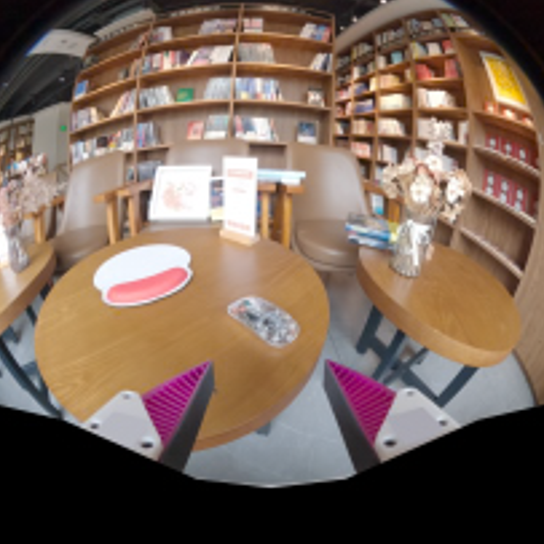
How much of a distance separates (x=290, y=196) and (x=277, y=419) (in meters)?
0.826

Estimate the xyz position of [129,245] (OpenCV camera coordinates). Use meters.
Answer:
(-0.395, -0.076, 0.565)

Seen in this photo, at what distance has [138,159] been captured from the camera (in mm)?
1810

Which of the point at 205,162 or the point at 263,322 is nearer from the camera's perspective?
the point at 263,322

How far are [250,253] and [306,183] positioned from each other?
777 millimetres

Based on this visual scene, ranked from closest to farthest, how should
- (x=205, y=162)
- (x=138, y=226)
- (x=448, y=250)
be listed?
(x=448, y=250) < (x=138, y=226) < (x=205, y=162)

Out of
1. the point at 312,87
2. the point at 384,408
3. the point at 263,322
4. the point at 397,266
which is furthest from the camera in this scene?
the point at 312,87

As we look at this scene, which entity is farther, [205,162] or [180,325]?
[205,162]

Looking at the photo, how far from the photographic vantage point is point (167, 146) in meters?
1.733

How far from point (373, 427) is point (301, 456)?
2.361 feet

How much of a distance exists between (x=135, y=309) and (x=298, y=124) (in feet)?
6.985

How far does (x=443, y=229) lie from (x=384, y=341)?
1591mm

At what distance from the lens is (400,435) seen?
0.063 meters

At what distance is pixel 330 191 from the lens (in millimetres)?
1202

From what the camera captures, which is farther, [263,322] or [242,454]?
[242,454]

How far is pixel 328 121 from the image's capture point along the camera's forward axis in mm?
1819

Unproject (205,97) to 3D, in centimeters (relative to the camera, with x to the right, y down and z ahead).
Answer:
(-57.1, -149.8, 153.0)

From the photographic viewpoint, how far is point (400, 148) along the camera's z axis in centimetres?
234.6

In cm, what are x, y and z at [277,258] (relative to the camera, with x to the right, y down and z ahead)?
(1.2, -3.1, 54.1)

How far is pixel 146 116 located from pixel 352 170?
1.988 m

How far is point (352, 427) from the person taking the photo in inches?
3.37

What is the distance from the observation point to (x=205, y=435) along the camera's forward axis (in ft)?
0.639

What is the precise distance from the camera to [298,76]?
64.66 inches
